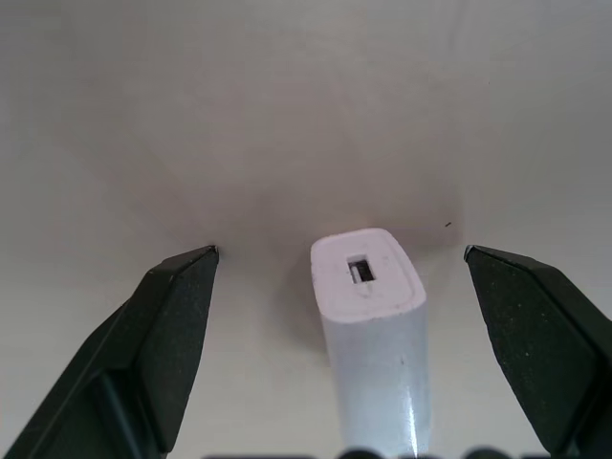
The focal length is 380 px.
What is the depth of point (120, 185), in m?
0.09
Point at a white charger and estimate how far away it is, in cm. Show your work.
Location: (367, 307)
Edges: (329, 353), (427, 335)
Size in the image = √((427 − 329)² + (353 − 335)²) = 100 px
Actual size ≈ 2.2 cm
Distance = focal length × actual size / size in the image = 380 × 2.2 / 100 = 8.4 cm
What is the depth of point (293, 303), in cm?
11.2
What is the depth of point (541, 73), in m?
0.08
